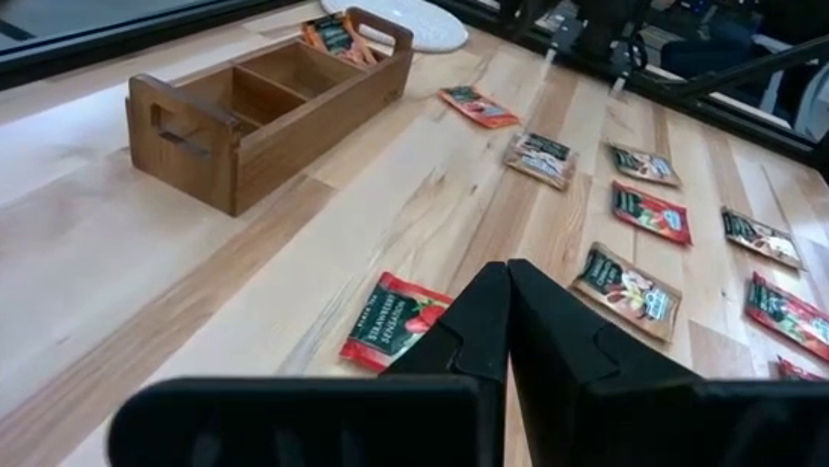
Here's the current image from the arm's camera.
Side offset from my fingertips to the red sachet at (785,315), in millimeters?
The left-right offset of the red sachet at (785,315) with respect to the end effector is 243 mm to the right.
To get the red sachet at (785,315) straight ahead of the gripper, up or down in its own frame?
To aim directly at the red sachet at (785,315), the end effector must shift, in its own frame, down.
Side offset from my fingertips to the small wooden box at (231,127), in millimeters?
The left-right offset of the small wooden box at (231,127) with respect to the end effector is 137 mm to the left.
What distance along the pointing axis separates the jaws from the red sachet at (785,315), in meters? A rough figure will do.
The axial distance from the jaws to the red sachet at (785,315) is 0.23 m.
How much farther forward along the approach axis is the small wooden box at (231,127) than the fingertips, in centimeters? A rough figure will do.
Projected onto the approach axis, the distance from the fingertips to the small wooden box at (231,127) comes to 16 cm.
